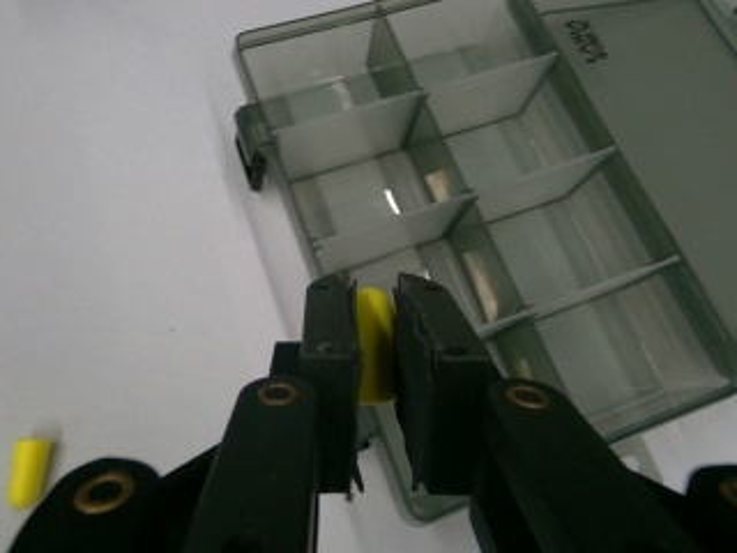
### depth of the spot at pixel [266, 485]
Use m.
Around 0.047 m.

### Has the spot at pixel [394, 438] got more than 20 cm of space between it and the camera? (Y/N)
N.

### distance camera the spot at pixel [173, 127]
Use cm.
Around 23.3 cm.

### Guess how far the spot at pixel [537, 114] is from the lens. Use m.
Around 0.250 m.

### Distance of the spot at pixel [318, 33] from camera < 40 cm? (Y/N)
Y.

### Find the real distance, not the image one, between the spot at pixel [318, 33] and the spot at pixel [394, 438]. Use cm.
Around 16.7 cm.

